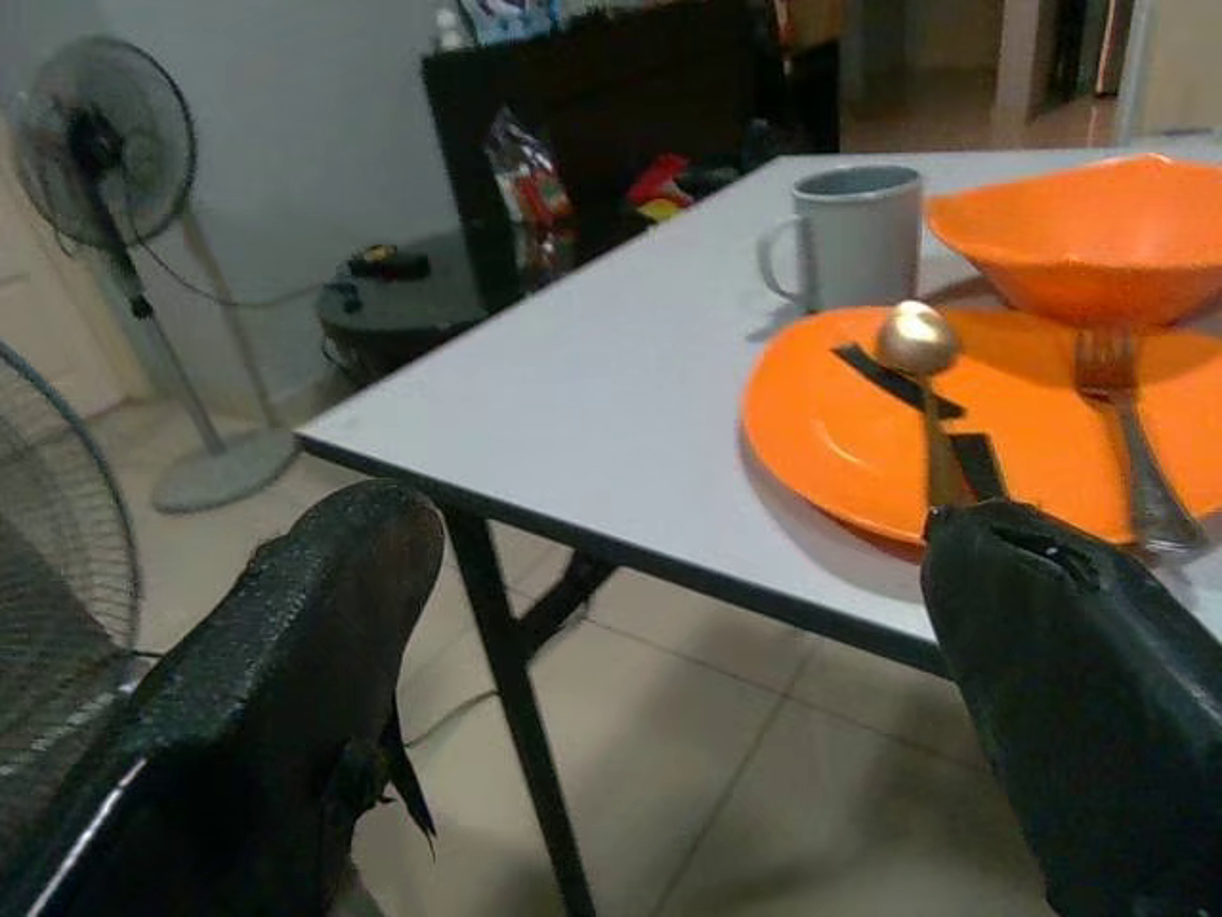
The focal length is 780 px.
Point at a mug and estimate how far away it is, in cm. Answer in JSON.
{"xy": [854, 218], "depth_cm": 46.7}
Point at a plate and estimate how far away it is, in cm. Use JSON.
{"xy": [842, 444], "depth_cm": 38.3}
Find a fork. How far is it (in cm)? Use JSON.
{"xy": [1104, 352], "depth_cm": 39.0}
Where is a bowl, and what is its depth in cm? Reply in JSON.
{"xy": [1114, 239], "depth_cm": 49.5}
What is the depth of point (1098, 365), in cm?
38.6
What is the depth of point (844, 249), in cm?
47.8
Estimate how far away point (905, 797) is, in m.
0.918
